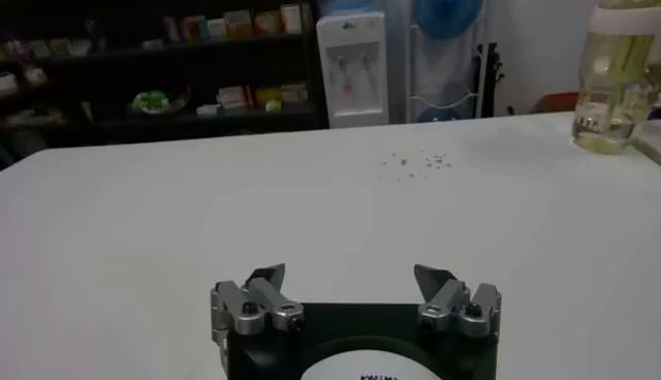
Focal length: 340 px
the spot at pixel [554, 353] camera range: 268 millimeters
the spot at pixel [180, 335] depth estimate: 328 millimeters
est. distance the spot at pixel [437, 114] to the spot at pixel [180, 335]: 1628 millimeters
camera depth of the spot at pixel [571, 98]: 1797 millimeters
